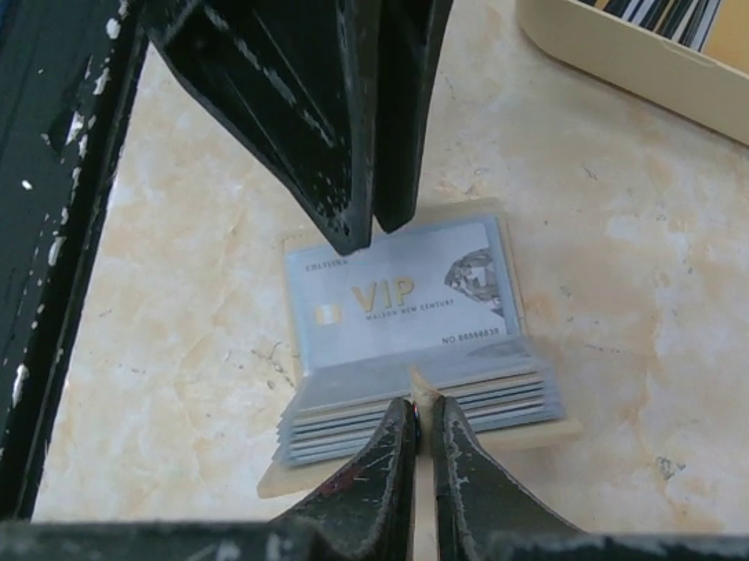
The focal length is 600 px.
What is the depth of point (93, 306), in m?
0.273
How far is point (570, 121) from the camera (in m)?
0.292
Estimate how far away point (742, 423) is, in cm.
25.4
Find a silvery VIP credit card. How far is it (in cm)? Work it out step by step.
Location: (413, 295)
Endpoints: (294, 313), (508, 272)
Size in pixels = √((508 − 294)² + (313 − 272)²) = 218 px
True size ≈ 9.6 cm
Depth = focal length × true size ÷ size in pixels = 600 × 9.6 ÷ 218 = 26.4 cm
